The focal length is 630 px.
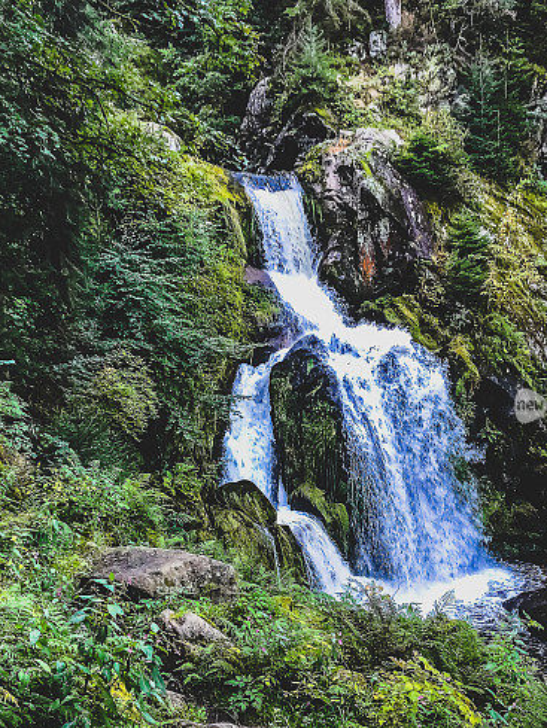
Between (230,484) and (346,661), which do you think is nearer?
(346,661)

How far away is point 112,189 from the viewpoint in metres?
8.61

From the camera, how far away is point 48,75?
24.0 ft

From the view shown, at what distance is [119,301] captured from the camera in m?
9.02

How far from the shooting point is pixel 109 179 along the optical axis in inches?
323

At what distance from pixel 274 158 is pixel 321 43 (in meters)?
3.90

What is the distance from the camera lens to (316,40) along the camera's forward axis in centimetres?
1829

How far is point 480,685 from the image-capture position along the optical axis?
5507 millimetres

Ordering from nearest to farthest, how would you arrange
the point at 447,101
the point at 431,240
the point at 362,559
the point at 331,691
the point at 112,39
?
the point at 331,691 → the point at 112,39 → the point at 362,559 → the point at 431,240 → the point at 447,101

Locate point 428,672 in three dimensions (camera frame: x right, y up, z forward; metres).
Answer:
(1.33, -2.65, 5.12)

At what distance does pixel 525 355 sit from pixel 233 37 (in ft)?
33.8

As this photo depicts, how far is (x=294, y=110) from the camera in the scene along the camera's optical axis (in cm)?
1776

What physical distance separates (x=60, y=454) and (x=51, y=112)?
3.83 metres

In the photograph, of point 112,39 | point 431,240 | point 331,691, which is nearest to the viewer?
point 331,691

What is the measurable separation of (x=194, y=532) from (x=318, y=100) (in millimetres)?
13526

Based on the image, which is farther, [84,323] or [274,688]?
[84,323]

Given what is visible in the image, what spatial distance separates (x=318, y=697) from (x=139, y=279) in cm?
614

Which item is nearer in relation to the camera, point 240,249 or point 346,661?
point 346,661

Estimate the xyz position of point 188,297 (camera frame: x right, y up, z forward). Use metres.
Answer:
(-1.26, 0.99, 9.72)

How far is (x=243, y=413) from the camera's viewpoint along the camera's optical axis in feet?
36.3

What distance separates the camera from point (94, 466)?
731 cm

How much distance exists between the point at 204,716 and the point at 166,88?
7060 millimetres

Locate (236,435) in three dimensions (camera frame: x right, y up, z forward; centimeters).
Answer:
(-62, -126, 1090)
